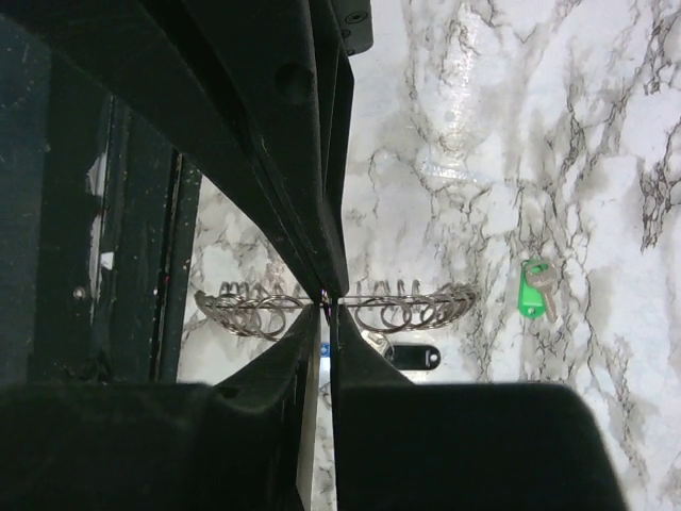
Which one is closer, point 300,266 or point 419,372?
point 300,266

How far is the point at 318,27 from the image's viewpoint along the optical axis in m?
0.105

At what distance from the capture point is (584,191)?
0.335 meters

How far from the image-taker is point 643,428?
1.143 feet

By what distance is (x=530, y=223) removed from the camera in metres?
0.342

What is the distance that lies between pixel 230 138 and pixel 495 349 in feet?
1.057

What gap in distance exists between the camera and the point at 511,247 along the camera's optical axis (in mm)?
346

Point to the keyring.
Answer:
(410, 308)

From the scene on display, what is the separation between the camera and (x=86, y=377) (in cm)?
40.3

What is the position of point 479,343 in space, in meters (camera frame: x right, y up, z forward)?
(0.117, -0.073, 0.357)

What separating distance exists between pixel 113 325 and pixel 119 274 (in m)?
0.050

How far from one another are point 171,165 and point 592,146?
35.8 cm

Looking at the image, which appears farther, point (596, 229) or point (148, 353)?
point (148, 353)

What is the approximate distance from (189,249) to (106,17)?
334 mm

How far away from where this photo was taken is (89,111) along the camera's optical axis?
0.375m

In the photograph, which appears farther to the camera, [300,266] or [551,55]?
[551,55]

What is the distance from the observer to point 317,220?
11.7cm

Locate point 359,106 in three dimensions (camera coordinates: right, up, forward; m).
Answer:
(0.013, 0.126, 0.349)
